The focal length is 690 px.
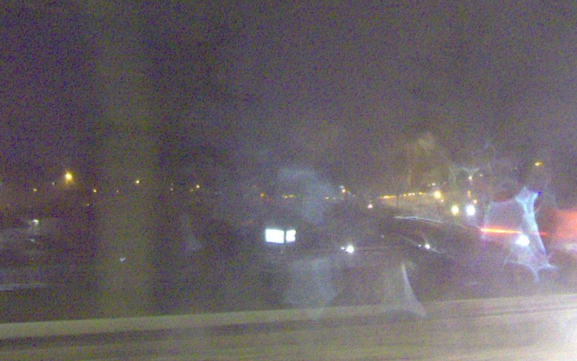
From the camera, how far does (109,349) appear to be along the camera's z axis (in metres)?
5.37

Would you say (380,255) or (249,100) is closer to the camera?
(380,255)

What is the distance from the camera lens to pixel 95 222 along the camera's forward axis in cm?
1029

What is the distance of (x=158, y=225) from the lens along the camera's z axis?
10153 mm

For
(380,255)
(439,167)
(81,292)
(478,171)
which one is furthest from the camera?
(478,171)

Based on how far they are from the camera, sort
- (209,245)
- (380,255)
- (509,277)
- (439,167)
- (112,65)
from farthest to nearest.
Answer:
(439,167), (509,277), (380,255), (209,245), (112,65)

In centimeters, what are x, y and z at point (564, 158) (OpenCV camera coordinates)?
(867, -62, 2235)

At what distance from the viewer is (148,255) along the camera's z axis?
33.2 feet

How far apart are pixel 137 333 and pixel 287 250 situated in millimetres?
8897

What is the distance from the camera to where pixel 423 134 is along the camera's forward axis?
1897 cm

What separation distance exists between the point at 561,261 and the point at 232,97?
344 inches

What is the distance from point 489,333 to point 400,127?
9.48 metres

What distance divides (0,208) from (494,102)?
12.6 metres

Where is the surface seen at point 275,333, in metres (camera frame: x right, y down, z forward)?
(-0.11, 1.34, 6.23)

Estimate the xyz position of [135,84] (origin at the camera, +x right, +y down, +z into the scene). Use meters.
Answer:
(-1.41, -0.85, 6.42)

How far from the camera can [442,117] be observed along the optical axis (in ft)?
59.7

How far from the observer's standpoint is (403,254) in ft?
43.9

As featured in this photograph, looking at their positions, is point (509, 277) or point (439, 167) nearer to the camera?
point (509, 277)

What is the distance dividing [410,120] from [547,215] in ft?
14.2

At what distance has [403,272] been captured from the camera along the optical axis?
13126 millimetres

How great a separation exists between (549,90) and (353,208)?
217 inches

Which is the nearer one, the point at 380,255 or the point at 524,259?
the point at 380,255

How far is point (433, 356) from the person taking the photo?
7.84m
